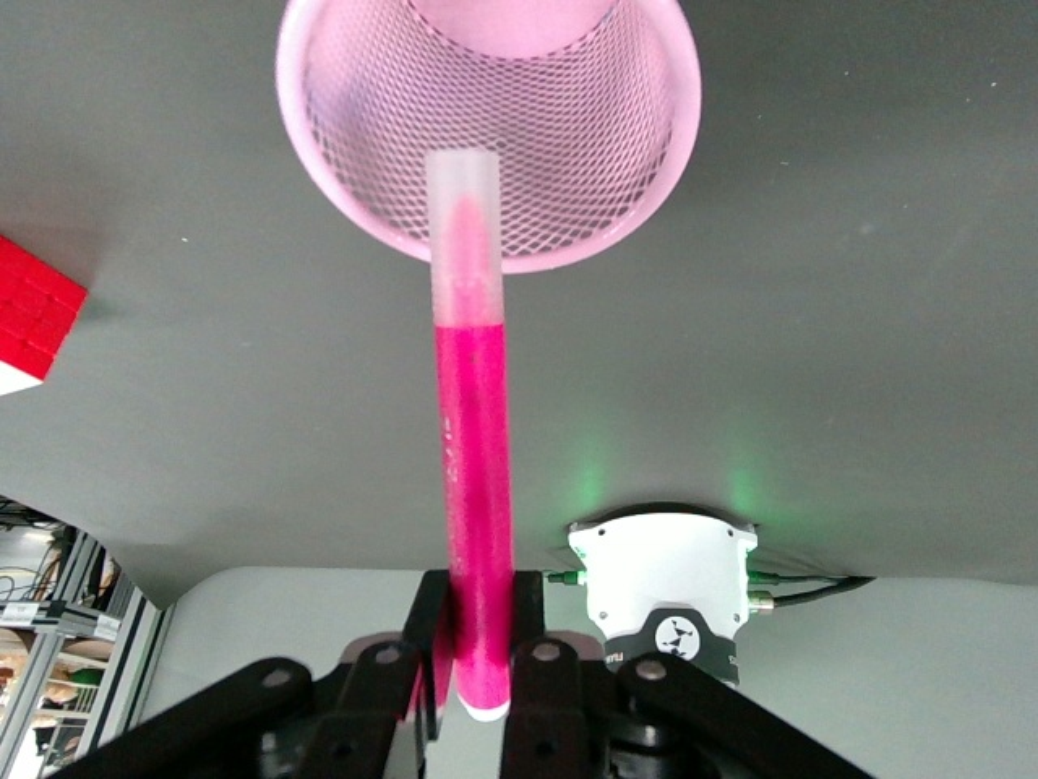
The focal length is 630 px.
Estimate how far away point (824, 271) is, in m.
0.308
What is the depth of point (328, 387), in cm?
42.3
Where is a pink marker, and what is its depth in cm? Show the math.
Position in the image: (472, 424)
Edges: (462, 150), (484, 717)
Size in the image = sqrt((484 - 462)**2 + (717 - 150)**2) = 567 px
Actual size ~ 12.6 cm
Depth = focal length * actual size / size in the image = 630 * 12.6 / 567 = 14.0 cm
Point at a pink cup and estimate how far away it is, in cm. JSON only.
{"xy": [600, 161], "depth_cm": 17.2}
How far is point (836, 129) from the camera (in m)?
0.239
